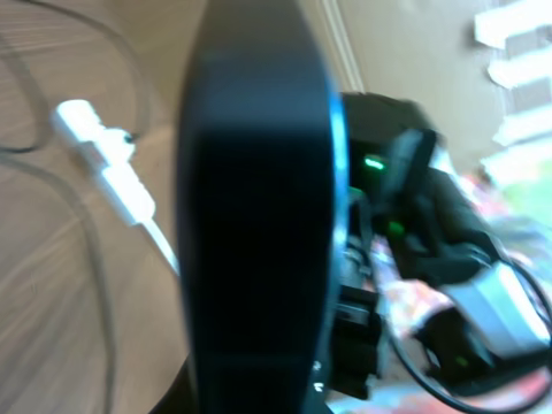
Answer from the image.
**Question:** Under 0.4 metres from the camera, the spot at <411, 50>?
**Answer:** nope

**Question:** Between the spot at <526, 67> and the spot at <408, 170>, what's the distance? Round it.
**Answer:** 0.87 metres

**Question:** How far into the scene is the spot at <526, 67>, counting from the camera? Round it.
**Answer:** 0.88 metres

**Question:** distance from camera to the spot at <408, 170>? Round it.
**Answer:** 0.23 metres

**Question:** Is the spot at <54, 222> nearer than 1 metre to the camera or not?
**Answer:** yep

